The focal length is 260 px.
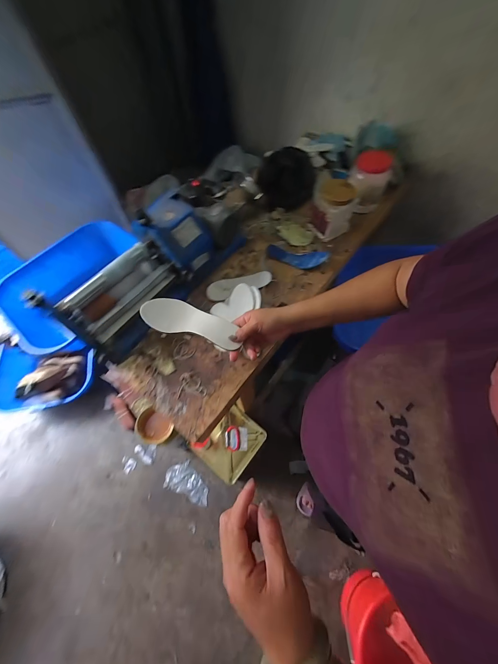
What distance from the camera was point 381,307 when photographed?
0.468 metres

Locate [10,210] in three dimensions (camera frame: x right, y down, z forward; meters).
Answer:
(-1.097, -0.556, 1.189)

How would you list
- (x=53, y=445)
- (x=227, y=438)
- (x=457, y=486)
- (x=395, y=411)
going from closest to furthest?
1. (x=457, y=486)
2. (x=395, y=411)
3. (x=227, y=438)
4. (x=53, y=445)

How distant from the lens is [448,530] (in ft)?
0.592

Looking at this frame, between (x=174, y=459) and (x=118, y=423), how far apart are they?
37.9 centimetres

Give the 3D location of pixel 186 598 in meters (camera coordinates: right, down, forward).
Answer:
(-0.259, 1.099, 1.068)

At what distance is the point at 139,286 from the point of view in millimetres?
790

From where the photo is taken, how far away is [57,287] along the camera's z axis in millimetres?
1248

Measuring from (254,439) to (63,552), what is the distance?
105.1 cm

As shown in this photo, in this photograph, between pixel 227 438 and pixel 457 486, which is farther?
pixel 227 438

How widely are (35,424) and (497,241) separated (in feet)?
6.283

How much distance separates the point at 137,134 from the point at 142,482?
6.007 feet

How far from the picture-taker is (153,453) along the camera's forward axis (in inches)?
51.88

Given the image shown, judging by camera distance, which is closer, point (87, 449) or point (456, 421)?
point (456, 421)

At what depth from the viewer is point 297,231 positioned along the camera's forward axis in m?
1.057

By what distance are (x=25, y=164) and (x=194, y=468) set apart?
152.3cm

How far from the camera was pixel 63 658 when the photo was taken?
100.9 cm

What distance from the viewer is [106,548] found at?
45.69 inches

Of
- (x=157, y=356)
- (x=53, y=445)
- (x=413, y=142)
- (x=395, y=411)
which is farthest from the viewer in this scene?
(x=53, y=445)

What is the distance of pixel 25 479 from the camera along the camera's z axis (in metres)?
1.322

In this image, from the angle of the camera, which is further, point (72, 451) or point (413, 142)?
point (72, 451)

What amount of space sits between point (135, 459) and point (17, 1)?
2.017 metres

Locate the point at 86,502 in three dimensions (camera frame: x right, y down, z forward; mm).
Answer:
(-797, 838, 1271)
